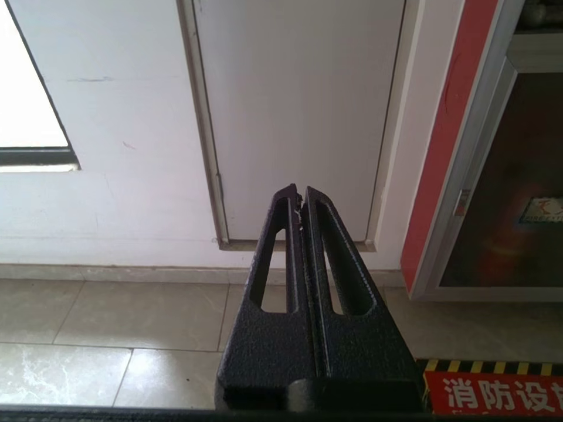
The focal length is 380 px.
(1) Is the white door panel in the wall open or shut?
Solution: The white door panel is shut.
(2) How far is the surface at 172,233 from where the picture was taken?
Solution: Somewhere near 137.1 cm.
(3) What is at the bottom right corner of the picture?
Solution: It is a red sign with white Chinese characters and a black-and-yellow striped border.
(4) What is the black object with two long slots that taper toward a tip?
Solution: It is the pair of gripper fingers, held together.
